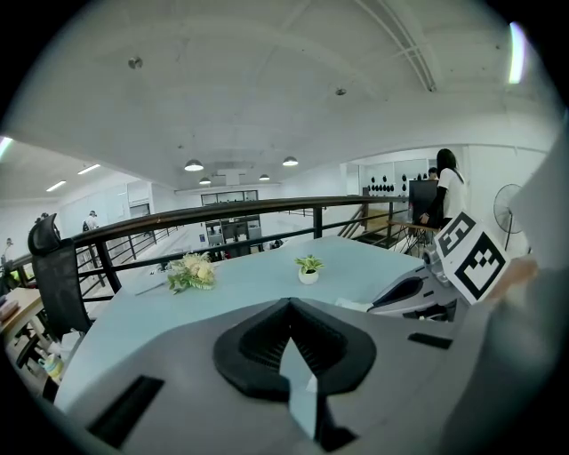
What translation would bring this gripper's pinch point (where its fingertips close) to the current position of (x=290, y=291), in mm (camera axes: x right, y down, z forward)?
(2, 122, 250)

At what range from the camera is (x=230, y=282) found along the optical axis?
0.418m

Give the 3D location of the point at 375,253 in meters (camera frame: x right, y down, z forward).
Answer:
(0.419, 0.111, 0.561)

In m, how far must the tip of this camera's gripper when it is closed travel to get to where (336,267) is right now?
0.421

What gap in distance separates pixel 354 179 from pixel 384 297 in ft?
17.532

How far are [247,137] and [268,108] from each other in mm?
1456

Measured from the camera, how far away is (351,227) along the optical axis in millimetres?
3359

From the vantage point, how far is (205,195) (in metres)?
5.792

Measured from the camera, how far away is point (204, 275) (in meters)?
0.377

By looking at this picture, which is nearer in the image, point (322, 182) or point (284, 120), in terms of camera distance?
point (284, 120)

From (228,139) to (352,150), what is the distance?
3.881 m

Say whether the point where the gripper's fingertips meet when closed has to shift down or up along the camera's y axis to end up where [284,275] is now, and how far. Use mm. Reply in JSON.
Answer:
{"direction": "down", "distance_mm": 105}

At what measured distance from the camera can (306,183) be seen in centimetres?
534.7

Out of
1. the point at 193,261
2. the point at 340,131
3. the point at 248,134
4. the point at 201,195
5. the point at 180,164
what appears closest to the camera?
the point at 193,261

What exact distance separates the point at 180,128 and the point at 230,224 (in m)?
5.287

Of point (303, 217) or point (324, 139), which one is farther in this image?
point (303, 217)

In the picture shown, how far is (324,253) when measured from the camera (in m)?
0.614

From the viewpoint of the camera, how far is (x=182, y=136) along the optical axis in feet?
9.310

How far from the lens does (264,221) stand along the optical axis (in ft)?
24.837

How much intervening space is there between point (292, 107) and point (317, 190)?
116.96 inches

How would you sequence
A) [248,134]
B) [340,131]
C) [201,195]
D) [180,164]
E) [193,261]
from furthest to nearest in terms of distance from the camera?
[201,195] → [180,164] → [248,134] → [340,131] → [193,261]

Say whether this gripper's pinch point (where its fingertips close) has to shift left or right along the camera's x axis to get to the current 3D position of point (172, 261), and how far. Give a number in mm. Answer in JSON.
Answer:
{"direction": "left", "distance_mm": 431}

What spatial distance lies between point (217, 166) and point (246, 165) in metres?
1.313

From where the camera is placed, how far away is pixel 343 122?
3015mm

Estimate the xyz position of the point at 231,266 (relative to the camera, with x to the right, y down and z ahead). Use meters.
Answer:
(-0.231, 0.152, 0.531)

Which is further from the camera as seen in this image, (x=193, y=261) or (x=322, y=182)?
(x=322, y=182)

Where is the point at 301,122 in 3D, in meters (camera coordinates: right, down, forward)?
(0.454, -3.249, 3.381)
